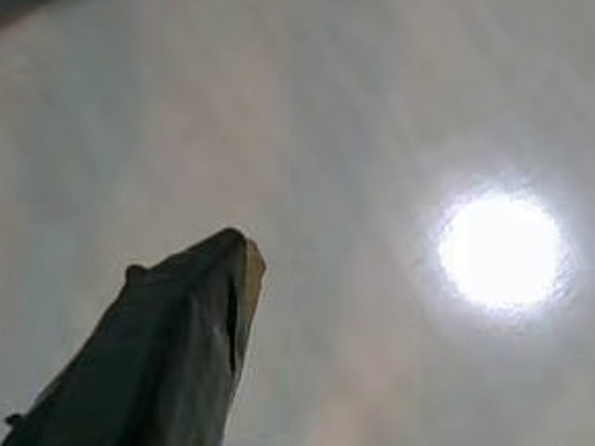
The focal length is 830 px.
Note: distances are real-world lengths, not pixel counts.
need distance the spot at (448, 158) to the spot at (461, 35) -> 13.2 centimetres
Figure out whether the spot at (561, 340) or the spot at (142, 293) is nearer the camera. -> The spot at (142, 293)
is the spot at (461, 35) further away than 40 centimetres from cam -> Yes
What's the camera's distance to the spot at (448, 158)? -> 71.8 centimetres
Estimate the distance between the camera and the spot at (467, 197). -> 70.6 centimetres
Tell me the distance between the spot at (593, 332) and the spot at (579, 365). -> 2.9 centimetres
